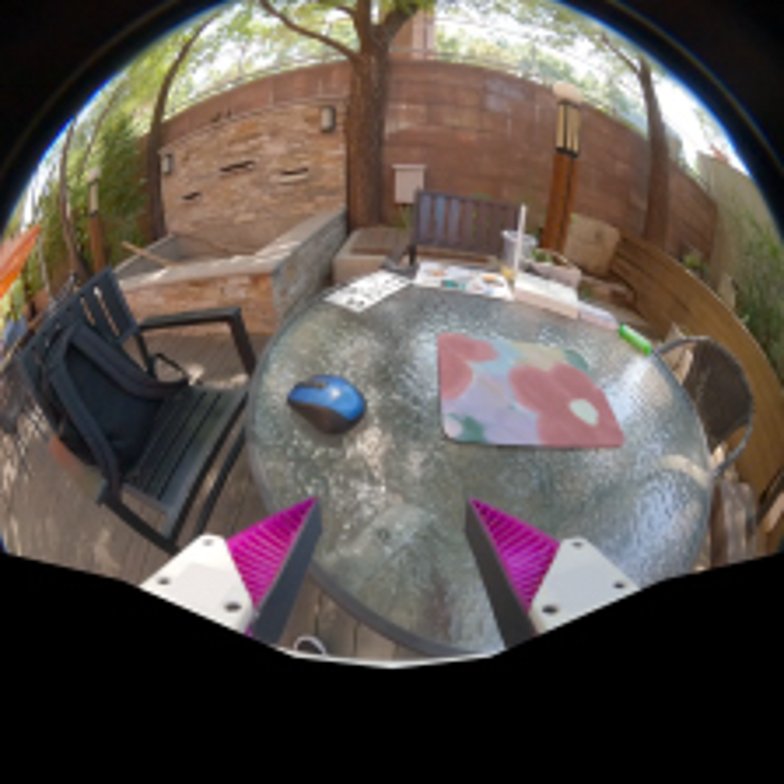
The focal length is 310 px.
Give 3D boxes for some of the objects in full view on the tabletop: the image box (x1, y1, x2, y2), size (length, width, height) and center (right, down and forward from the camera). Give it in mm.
blue computer mouse: [287, 374, 368, 434]; [81, 50, 32]; [-71, 13, 327] mm

